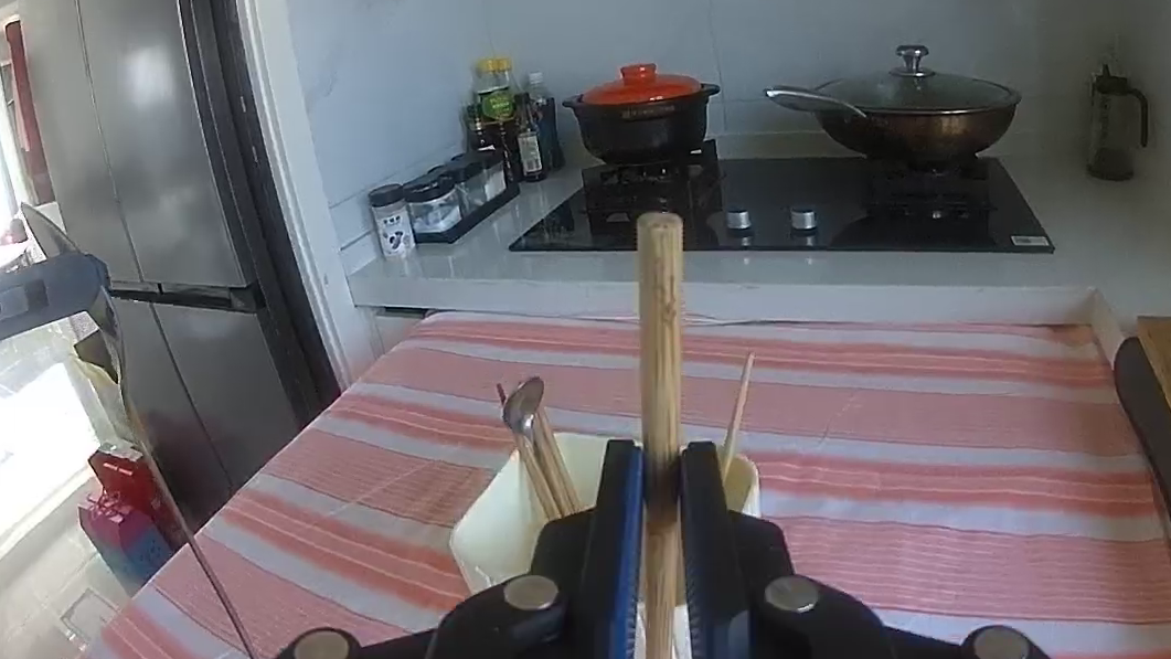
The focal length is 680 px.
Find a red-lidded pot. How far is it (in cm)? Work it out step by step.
Pixel: (646, 115)
Opposite edges: (573, 113), (705, 113)
Apparent size = 705 - 573 = 132 px
Physical size ~ 20.5 cm
Depth = focal length * physical size / apparent size = 680 * 20.5 / 132 = 105.6 cm
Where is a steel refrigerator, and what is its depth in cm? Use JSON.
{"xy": [216, 384], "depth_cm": 114.7}
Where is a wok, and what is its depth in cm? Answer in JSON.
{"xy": [909, 115], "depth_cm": 80.9}
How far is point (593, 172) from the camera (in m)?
1.09
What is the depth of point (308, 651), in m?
0.06
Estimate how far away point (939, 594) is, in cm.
40.5
